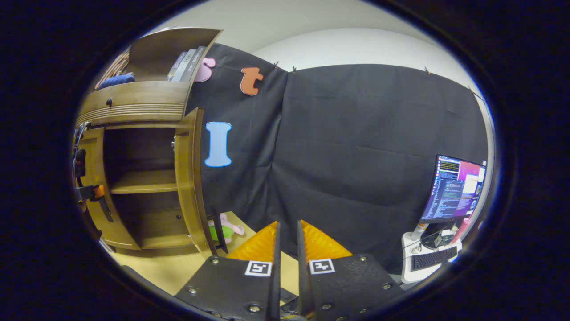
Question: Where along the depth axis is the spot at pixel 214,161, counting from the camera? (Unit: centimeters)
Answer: about 78.1cm

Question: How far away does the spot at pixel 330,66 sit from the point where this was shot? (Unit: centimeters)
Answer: about 78.9cm

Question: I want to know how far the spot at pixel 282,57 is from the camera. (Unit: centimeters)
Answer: about 101.6cm

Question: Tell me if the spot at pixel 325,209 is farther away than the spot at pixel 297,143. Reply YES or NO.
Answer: NO

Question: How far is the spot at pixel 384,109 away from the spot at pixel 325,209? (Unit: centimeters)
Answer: about 77.7cm

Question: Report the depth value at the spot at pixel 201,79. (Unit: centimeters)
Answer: about 60.2cm

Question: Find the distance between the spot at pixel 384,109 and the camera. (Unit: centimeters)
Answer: about 59.8cm

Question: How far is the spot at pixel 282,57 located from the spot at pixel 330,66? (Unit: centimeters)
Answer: about 54.9cm

